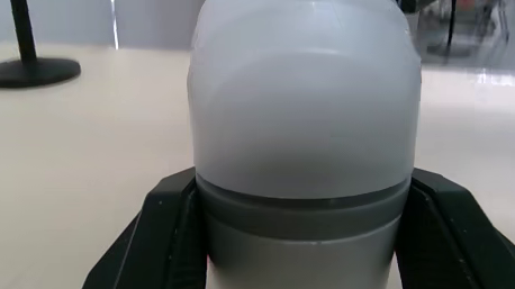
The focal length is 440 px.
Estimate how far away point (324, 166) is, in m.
0.070
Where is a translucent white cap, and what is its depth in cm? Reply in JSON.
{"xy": [305, 71], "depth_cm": 6.8}
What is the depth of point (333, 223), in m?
0.073
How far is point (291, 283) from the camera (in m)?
0.079
